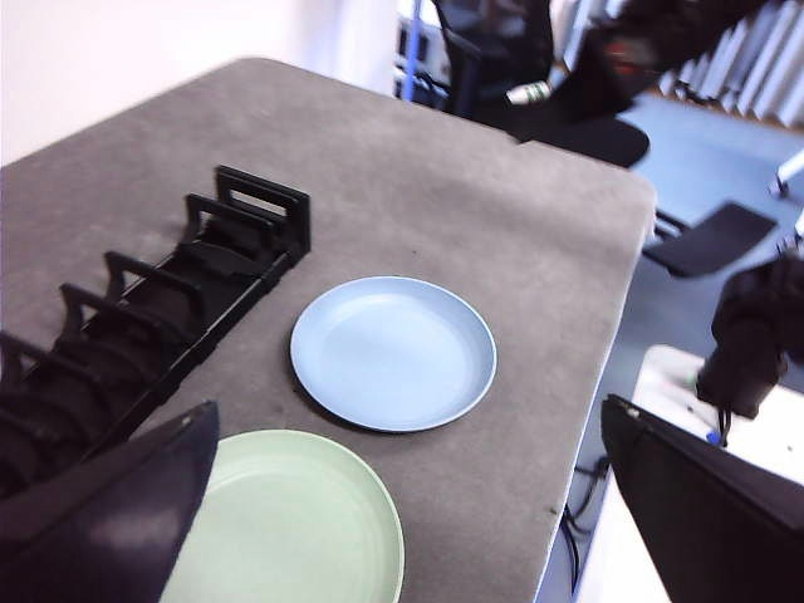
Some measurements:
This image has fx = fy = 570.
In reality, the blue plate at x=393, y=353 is 202 mm wide.
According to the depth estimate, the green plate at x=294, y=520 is 438 mm from the camera.
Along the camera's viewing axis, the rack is 475 mm out.
